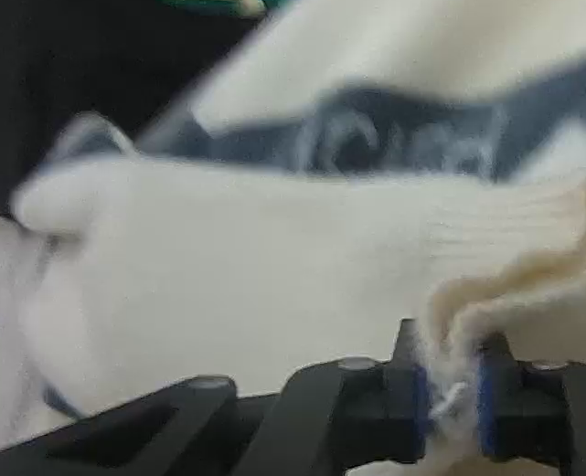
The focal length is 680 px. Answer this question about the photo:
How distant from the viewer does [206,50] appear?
0.535 meters

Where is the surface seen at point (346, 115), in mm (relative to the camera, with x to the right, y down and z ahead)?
(24, -55, 300)

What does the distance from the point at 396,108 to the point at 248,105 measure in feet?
0.271

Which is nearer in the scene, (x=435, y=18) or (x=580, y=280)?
(x=580, y=280)

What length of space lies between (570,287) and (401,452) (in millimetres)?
55

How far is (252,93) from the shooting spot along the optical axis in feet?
1.126

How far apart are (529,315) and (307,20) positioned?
0.840 feet

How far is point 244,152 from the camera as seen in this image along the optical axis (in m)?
0.330

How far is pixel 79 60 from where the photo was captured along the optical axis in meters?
0.517

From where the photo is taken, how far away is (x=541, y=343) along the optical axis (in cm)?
13.3

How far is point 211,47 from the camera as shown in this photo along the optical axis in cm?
53.4

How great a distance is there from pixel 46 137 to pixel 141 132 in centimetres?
8.2

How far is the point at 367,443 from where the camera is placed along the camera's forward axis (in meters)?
0.098

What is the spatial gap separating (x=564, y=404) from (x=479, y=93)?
0.225m

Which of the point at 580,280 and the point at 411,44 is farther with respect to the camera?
the point at 411,44

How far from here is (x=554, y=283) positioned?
0.429 ft

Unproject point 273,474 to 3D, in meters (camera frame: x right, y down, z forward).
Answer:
(-0.003, 0.026, 0.071)

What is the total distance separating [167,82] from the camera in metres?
0.542

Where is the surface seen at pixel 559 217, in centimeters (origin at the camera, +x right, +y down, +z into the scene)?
(5.6, -0.4, 13.4)

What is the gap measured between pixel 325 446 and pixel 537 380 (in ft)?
0.124
